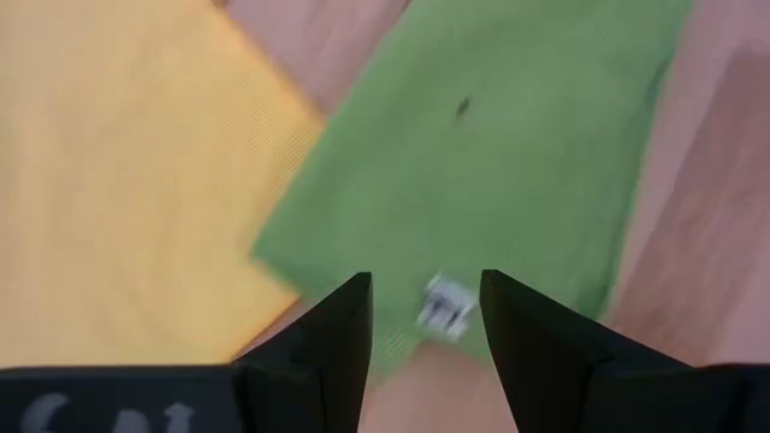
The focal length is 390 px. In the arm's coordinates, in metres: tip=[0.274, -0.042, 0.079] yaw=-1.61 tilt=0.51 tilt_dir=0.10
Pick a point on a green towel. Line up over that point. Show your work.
Green towel: at (466, 178)
Where the gripper would land: (422, 285)
Gap right in the image ≈ 0.023 m
Gap up in the image ≈ 0.054 m
Image right, in the arm's axes = (cos(yaw), sin(yaw)) = (cos(-1.61), sin(-1.61)) = (-0.039, -0.999)
Image up, in the arm's axes = (-sin(yaw), cos(yaw)) = (0.999, -0.039)
Move = gap right * image right + gap up * image up = 0.023 * (-0.039, -0.999) + 0.054 * (0.999, -0.039) = (0.053, -0.025) m
Goal = tip + move = (0.274, -0.042) + (0.053, -0.025) = (0.327, -0.067) m
Length of the move = sqrt(0.053^2 + (-0.025)^2) = 0.059 m
Lined up already (within 0.02 m)? 0.059 >= 0.02, so no
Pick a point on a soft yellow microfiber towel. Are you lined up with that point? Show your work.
Soft yellow microfiber towel: at (159, 126)
Where the gripper would land: (422, 285)
Gap right in the image ≈ -0.150 m
Gap up in the image ≈ 0.089 m
Image right, in the arm's axes = (cos(yaw), sin(yaw)) = (cos(-1.61), sin(-1.61)) = (-0.039, -0.999)
Image up, in the arm's axes = (-sin(yaw), cos(yaw)) = (0.999, -0.039)
Move = gap right * image right + gap up * image up = -0.150 * (-0.039, -0.999) + 0.089 * (0.999, -0.039) = (0.095, 0.146) m
Goal = tip + move = (0.274, -0.042) + (0.095, 0.146) = (0.369, 0.104) m
Length of the move = sqrt(0.095^2 + 0.146^2) = 0.174 m
Lined up (within 0.02 m)? 0.174 >= 0.02, so no
